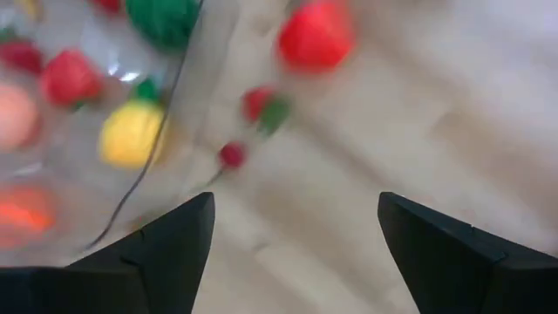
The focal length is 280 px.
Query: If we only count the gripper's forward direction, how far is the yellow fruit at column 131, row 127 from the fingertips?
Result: Looks like 0.120 metres.
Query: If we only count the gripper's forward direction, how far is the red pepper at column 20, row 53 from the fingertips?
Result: Looks like 0.184 metres.
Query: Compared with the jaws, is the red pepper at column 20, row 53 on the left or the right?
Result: Left, as far as I can tell.
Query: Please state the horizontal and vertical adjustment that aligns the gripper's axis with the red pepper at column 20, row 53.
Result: You'd move 0.252 metres to the left and 0.054 metres up.
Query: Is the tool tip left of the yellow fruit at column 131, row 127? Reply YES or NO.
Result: NO
